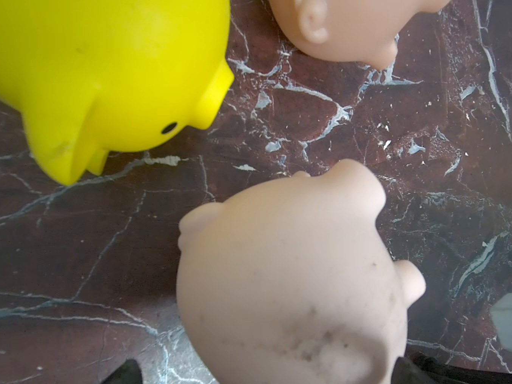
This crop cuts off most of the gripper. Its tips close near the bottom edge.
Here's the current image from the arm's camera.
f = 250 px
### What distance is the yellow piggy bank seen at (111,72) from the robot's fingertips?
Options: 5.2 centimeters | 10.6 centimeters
10.6 centimeters

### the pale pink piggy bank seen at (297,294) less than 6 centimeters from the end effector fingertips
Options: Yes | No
Yes

